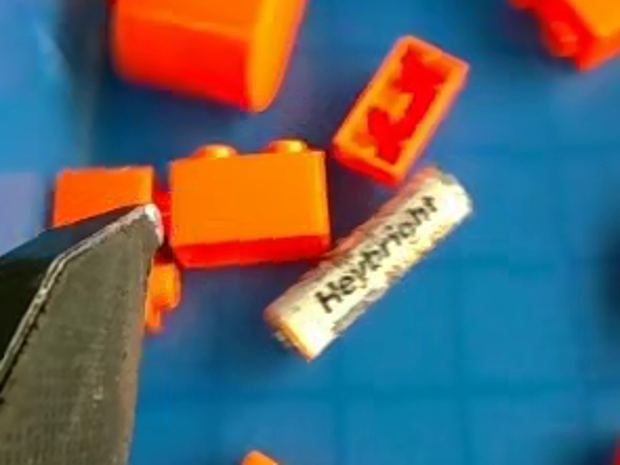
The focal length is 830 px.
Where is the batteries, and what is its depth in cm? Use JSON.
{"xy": [368, 261], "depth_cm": 16.4}
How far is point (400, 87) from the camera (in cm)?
18.2
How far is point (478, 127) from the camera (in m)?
0.190
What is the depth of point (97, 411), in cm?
7.7
